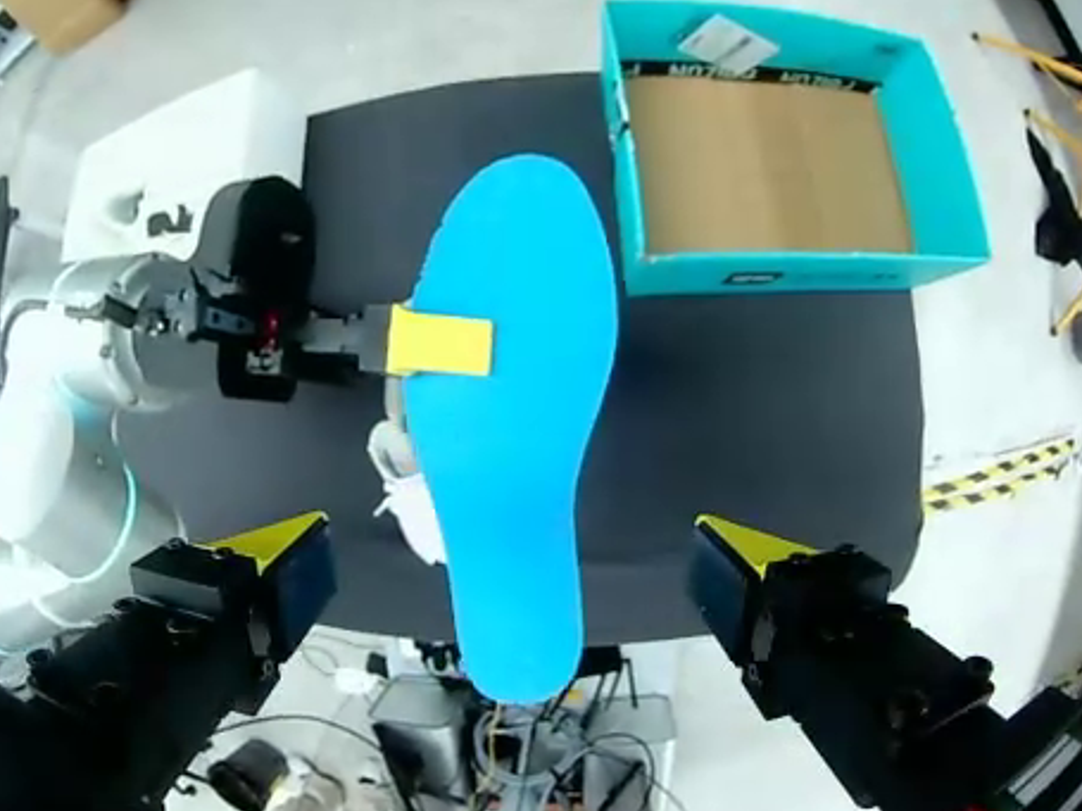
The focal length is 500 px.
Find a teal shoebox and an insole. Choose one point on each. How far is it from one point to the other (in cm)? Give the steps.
Teal shoebox: pixel (788, 148), depth: about 52.5 cm
Insole: pixel (519, 260), depth: about 21.0 cm
Offset in the image plane: about 39.9 cm
Depth offset = 52.5 - 21.0 = 31.5 cm
Distance = sqrt(offset in the image plane^2 + depth offset^2) = sqrt(39.9^2 + 31.5^2) = 50.8 cm
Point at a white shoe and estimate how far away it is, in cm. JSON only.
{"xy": [407, 500], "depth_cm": 49.3}
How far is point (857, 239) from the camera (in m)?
0.502
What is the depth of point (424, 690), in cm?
112.3
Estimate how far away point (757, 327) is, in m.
0.524
